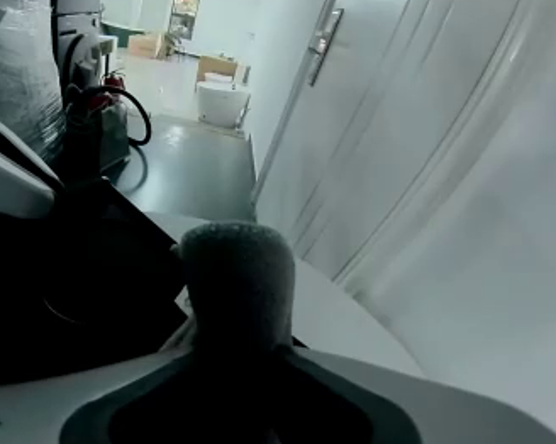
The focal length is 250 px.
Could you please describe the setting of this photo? It is an indoor space with a smooth, shiny grey floor leading to a brighter area beyond.
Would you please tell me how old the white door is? I'm afraid I can't tell the door's age from this photo.
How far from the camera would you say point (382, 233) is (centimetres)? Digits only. 50.8
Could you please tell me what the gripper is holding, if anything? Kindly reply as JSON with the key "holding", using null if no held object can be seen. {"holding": null}
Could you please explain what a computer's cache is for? A cache keeps frequently used data close at hand so that the computer can get to it more quickly.
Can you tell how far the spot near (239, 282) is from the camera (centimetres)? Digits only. 9.5
